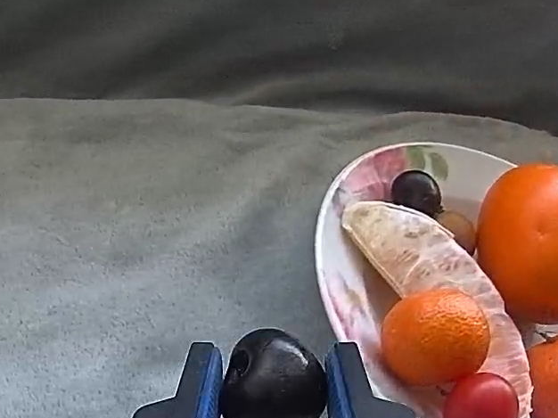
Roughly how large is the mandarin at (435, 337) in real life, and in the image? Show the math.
True size ≈ 3.3 cm
Opposite edges: (433, 389), (438, 288)
Apparent size = √((438 - 433)² + (389 - 288)²) = 101 px
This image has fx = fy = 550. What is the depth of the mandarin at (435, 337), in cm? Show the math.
Distance = focal length × true size / apparent size = 550 × 3.3 / 101 = 18.0 cm
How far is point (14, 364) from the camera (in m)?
0.168
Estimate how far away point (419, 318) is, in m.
0.169
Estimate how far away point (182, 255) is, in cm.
21.8
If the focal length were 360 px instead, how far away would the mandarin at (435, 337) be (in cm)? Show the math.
Distance = focal length × true size / apparent size = 360 × 3.3 / 101 = 11.8 cm
